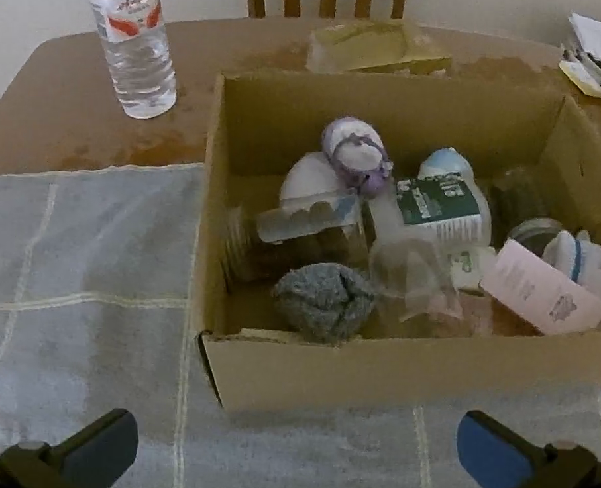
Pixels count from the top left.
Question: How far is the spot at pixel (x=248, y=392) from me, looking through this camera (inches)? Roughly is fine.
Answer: 10 in.

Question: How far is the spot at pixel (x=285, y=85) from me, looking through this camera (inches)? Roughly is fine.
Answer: 14 in.

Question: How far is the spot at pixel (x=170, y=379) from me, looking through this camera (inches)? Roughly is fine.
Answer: 12 in.

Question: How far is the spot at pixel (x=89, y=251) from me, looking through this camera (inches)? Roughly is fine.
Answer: 14 in.

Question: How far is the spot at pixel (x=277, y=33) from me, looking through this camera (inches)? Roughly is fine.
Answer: 23 in.

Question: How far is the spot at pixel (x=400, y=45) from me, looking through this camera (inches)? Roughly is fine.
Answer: 18 in.

